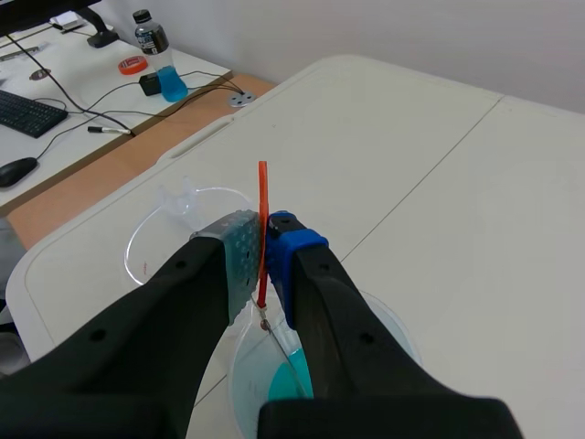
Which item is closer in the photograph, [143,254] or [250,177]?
[143,254]

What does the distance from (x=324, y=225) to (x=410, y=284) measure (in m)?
0.099

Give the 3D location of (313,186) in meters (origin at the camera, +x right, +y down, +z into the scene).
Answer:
(0.018, -0.033, 0.384)

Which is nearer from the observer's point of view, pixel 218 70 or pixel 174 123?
pixel 174 123

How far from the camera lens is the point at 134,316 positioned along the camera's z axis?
0.224 feet

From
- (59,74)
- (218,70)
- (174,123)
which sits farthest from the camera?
(59,74)

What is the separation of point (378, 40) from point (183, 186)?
0.484m

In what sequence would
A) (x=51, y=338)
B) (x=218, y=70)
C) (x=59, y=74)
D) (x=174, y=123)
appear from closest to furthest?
(x=51, y=338), (x=174, y=123), (x=218, y=70), (x=59, y=74)

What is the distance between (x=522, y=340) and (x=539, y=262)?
0.073 meters

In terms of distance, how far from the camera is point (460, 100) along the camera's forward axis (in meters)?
0.443

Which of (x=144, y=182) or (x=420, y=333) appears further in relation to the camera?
(x=144, y=182)

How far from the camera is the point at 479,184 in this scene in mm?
351

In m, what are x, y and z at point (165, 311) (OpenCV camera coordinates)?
(-0.027, 0.020, 0.074)

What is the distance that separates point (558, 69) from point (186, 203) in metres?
0.540

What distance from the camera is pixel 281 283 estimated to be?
0.355 ft

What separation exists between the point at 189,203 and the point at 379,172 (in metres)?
0.203

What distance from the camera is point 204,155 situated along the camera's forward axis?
1.446 feet

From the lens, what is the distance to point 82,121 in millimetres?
980

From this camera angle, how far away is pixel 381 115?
446 millimetres

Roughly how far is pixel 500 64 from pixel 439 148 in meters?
0.271

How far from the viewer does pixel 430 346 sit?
25.9cm

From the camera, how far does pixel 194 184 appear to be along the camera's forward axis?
411 millimetres

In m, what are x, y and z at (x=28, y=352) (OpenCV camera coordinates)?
(-0.229, 0.115, 0.301)
